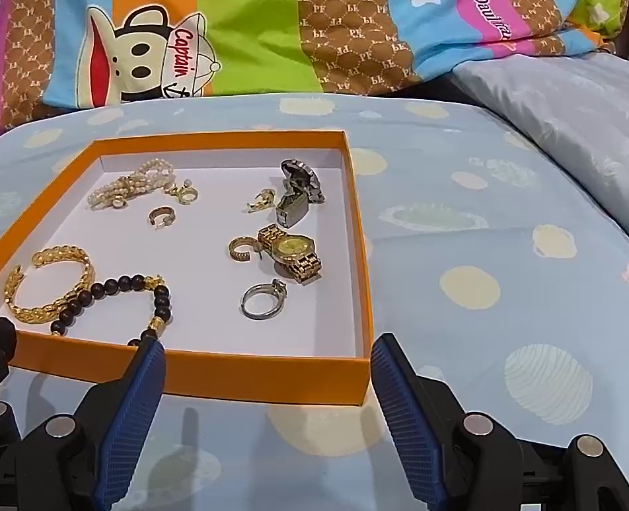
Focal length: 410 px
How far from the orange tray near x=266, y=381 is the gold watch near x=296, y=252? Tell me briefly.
3.2 inches
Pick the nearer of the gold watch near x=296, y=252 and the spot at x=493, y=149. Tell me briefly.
the gold watch near x=296, y=252
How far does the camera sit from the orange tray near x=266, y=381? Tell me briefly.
Depth: 5.8 inches.
